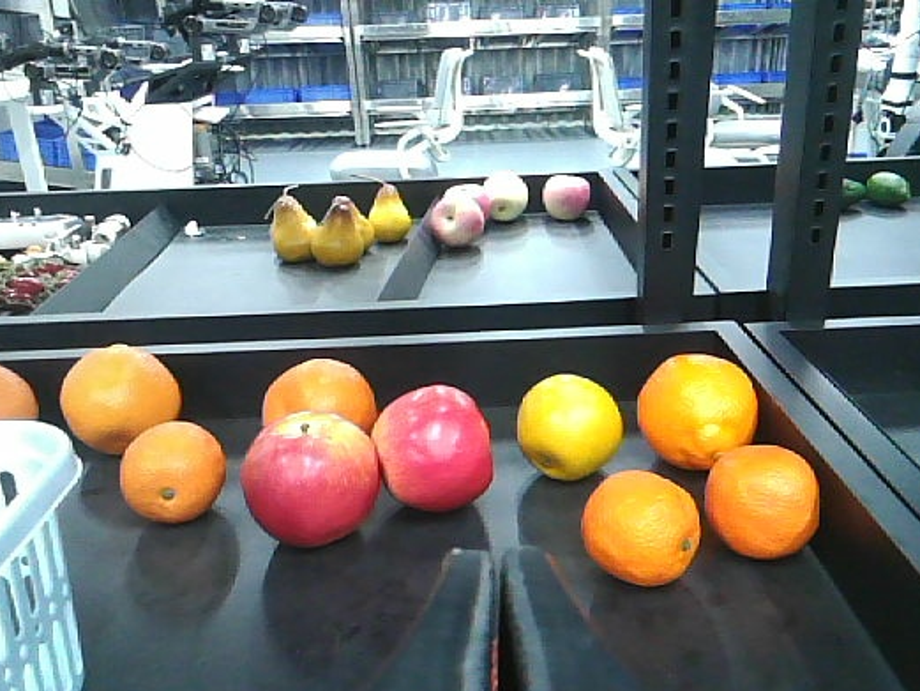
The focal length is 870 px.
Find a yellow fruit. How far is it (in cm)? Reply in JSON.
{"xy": [571, 425], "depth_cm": 66.7}
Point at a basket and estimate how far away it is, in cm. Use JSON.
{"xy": [6, 654], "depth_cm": 40.1}
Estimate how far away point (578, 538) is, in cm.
63.0
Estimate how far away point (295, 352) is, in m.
0.81
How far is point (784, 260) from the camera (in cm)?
82.5
